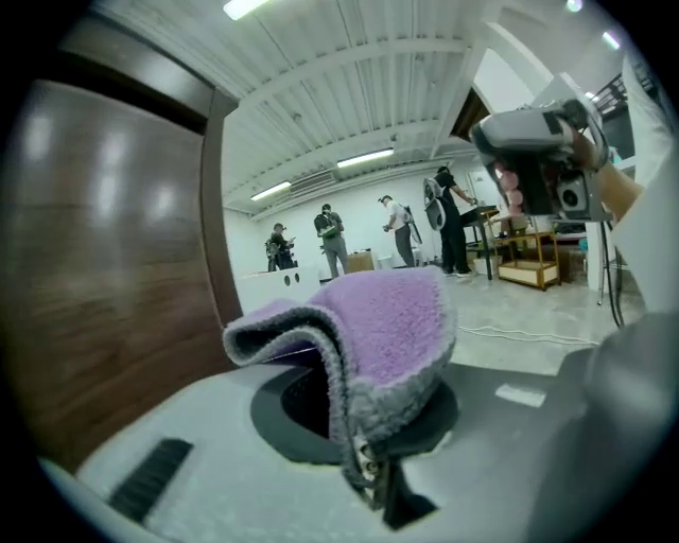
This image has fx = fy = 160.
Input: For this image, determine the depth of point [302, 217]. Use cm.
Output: Point [302, 217] sits about 479.8 cm away.
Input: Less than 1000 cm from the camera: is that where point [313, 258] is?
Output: yes
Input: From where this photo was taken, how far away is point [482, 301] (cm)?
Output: That's 110.0 cm.
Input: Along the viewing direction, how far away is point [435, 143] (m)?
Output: I'd estimate 2.778 m.
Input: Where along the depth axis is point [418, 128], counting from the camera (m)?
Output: I'd estimate 2.384 m.
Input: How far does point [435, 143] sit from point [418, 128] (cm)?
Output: ~71.2 cm
